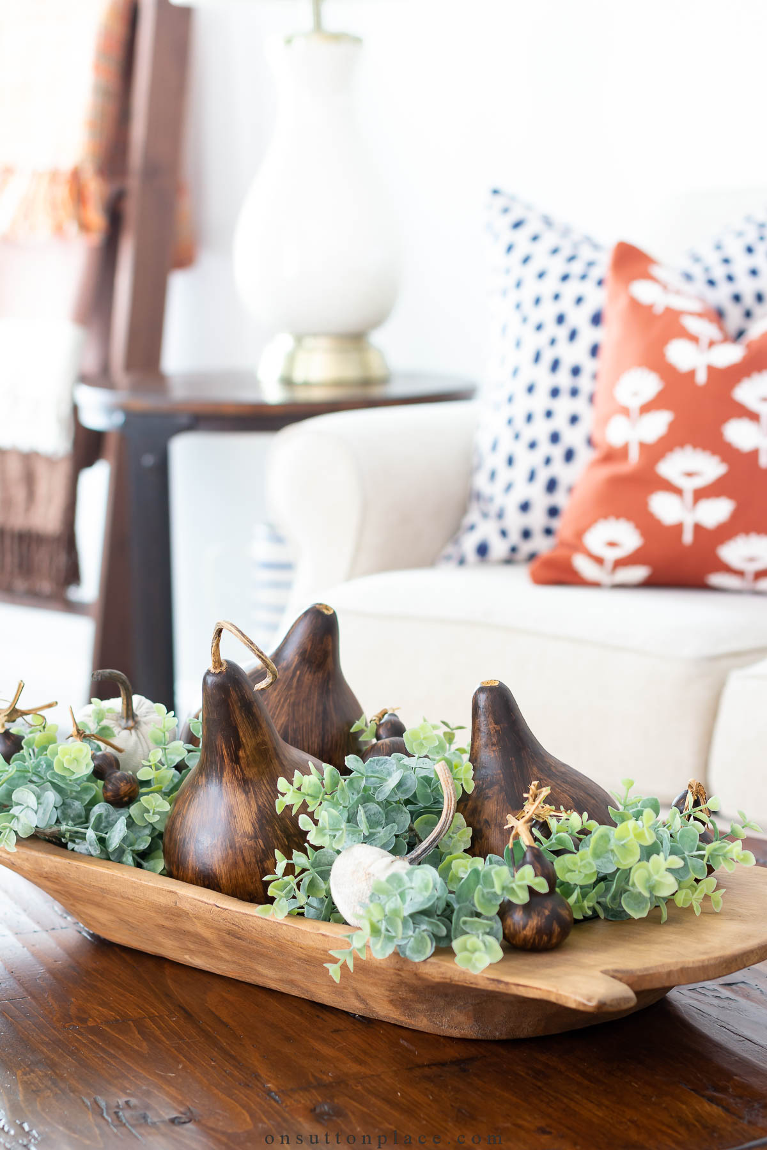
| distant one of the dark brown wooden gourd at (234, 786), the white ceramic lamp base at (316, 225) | the white ceramic lamp base |
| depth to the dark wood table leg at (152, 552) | 8.4 feet |
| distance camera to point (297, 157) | 9.0 feet |
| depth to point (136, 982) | 4.4 feet |
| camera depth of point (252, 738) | 4.3 feet |
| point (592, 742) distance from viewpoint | 6.6 feet |
